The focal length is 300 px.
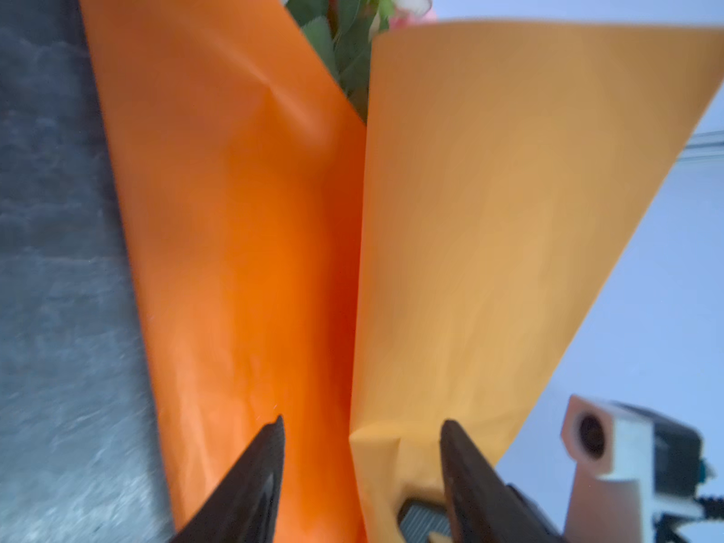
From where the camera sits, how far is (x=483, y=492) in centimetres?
6.9

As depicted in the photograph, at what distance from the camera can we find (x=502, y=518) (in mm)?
63

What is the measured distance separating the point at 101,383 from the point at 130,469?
4.7 cm

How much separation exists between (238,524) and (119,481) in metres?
0.137

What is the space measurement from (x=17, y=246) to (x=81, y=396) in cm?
6.6

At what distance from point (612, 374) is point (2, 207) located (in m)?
0.781

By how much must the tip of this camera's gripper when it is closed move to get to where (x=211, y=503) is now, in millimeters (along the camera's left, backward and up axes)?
(29, 31, 4)

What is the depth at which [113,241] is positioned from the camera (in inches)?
5.49

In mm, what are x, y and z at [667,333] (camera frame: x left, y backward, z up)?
(-526, -540, -100)

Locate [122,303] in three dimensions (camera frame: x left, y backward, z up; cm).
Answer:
(11.6, -14.5, -1.4)

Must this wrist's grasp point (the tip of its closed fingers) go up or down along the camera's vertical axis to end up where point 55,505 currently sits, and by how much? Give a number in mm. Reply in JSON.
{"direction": "down", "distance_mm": 46}

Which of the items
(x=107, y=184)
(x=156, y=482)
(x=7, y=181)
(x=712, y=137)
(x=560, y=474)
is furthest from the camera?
(x=560, y=474)

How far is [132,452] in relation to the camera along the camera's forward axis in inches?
6.05

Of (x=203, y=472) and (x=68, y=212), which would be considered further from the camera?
(x=203, y=472)

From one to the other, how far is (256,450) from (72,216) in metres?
0.127

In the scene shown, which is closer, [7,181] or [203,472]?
[7,181]

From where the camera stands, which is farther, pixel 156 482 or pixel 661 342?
pixel 661 342

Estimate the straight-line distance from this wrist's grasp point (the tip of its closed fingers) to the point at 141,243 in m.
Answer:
0.126

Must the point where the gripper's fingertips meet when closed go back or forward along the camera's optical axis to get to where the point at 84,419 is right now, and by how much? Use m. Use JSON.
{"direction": "forward", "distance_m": 0.042}

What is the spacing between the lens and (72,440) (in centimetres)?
13.4

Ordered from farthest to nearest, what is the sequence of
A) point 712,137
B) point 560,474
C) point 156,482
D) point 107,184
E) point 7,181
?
1. point 560,474
2. point 712,137
3. point 156,482
4. point 107,184
5. point 7,181

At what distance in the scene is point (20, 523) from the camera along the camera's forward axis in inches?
4.86

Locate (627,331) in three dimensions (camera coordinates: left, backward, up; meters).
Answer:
(-0.483, -0.569, -0.103)

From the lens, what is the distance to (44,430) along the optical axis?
0.415ft

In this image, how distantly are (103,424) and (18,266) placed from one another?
0.076m

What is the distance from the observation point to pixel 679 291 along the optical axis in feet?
1.760

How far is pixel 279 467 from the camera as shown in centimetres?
9.4
